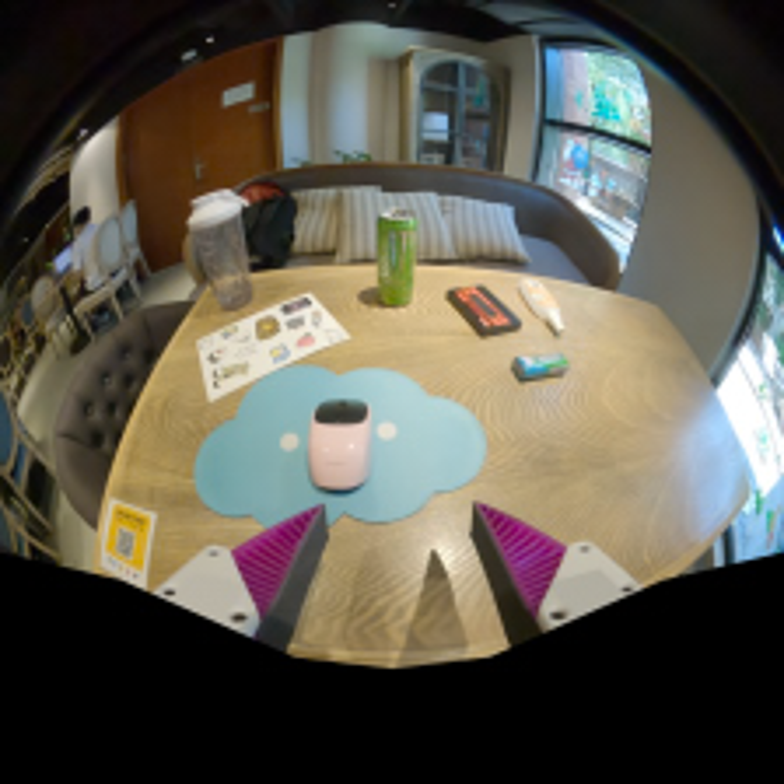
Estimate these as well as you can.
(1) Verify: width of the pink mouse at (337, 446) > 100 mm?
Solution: no
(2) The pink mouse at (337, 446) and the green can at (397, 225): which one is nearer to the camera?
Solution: Closer: the pink mouse
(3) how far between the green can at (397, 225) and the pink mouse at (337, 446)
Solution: Best guess: 300 mm.
